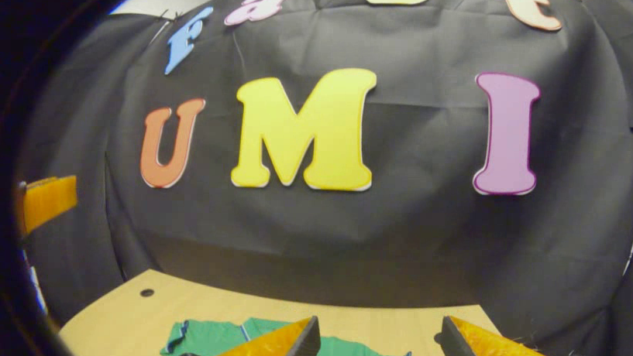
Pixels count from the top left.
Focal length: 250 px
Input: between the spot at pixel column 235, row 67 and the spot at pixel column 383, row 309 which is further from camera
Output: The spot at pixel column 235, row 67.
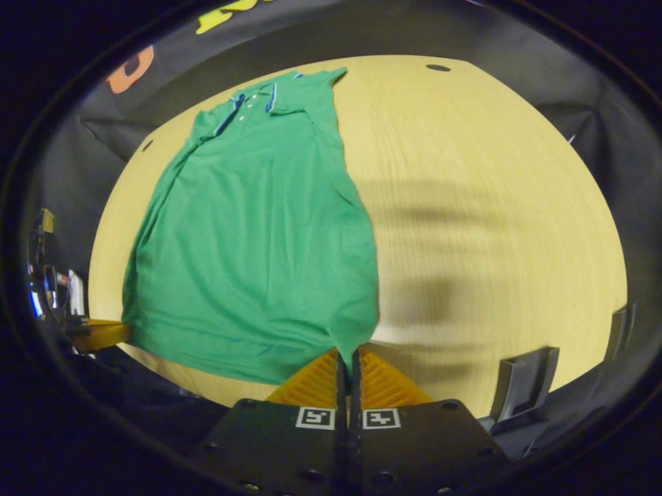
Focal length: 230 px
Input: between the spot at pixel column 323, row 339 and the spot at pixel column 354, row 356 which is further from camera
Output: The spot at pixel column 323, row 339.
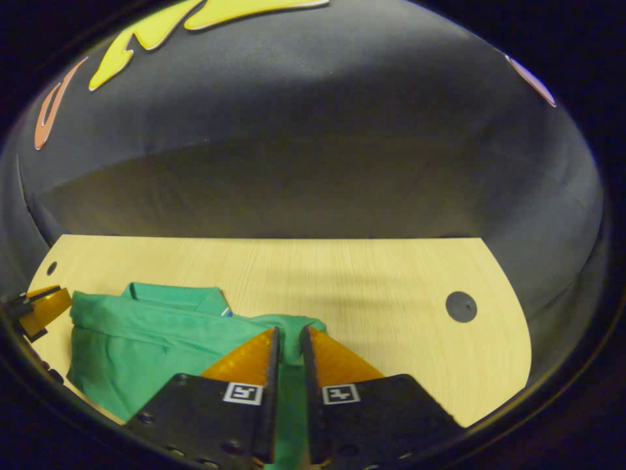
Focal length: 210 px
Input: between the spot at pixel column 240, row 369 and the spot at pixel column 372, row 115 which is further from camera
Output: The spot at pixel column 372, row 115.
